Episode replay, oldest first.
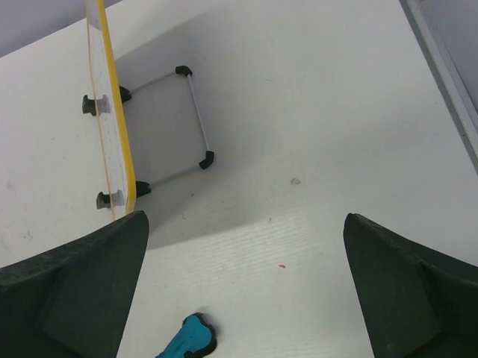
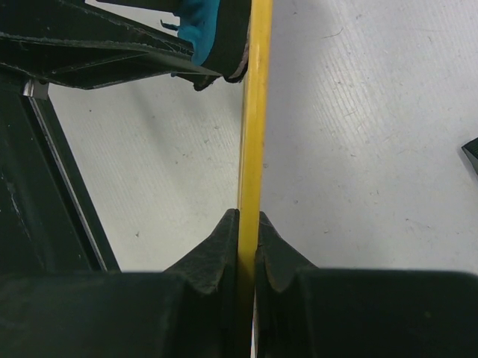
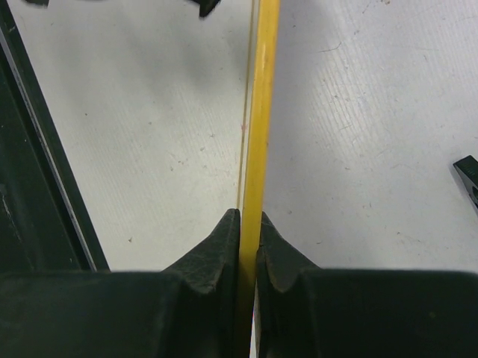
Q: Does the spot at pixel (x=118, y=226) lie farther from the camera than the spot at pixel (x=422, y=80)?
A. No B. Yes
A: B
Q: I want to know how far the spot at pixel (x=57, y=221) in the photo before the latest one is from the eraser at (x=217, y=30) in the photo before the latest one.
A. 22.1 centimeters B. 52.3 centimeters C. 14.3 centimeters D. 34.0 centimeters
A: D
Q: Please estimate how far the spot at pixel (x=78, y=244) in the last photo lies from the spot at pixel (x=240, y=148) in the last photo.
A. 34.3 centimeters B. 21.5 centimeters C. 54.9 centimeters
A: B
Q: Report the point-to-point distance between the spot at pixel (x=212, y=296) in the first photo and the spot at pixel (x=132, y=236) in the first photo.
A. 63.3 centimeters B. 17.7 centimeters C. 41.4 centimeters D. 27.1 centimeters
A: D
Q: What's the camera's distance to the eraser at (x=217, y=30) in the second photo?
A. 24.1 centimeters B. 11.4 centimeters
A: B
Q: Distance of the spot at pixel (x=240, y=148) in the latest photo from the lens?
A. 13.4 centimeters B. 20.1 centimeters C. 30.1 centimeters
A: C
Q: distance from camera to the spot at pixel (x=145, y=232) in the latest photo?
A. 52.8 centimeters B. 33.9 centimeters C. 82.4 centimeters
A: B
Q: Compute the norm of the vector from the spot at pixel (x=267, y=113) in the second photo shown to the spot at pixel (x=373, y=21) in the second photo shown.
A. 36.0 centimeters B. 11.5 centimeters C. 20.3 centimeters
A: B
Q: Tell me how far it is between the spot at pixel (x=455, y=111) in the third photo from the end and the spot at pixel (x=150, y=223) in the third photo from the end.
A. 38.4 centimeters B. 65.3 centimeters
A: A
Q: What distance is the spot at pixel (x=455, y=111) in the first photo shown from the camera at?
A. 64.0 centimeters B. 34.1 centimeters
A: B
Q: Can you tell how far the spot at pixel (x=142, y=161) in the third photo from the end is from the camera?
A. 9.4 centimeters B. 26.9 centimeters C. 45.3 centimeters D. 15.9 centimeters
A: C
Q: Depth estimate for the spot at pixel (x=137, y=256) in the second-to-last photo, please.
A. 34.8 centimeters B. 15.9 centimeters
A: A
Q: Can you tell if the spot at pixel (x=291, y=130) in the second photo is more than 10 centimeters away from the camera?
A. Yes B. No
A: A
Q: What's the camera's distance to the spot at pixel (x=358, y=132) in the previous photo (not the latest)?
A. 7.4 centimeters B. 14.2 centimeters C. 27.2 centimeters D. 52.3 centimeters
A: C
